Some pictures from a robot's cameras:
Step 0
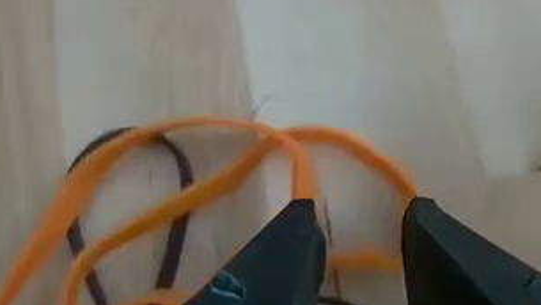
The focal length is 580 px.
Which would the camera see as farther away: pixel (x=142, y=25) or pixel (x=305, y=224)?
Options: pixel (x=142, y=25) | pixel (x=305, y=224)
pixel (x=142, y=25)
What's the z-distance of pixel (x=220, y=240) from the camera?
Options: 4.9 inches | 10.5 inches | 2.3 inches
4.9 inches
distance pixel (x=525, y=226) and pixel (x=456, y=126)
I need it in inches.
1.0 inches
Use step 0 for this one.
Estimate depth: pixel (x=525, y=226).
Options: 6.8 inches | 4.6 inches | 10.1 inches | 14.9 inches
4.6 inches
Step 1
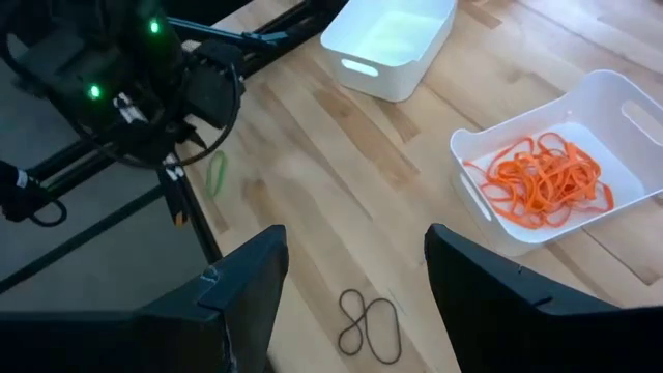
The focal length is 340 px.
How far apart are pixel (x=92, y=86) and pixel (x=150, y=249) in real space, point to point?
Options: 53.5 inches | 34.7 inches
53.5 inches
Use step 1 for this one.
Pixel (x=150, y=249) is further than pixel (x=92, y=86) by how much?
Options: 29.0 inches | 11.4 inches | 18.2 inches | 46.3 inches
46.3 inches
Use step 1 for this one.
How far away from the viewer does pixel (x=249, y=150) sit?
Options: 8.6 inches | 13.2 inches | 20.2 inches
20.2 inches
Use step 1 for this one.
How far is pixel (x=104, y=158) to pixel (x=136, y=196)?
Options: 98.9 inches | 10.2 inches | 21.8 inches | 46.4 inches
46.4 inches
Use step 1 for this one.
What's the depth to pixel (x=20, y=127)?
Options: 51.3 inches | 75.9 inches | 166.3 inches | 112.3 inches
75.9 inches
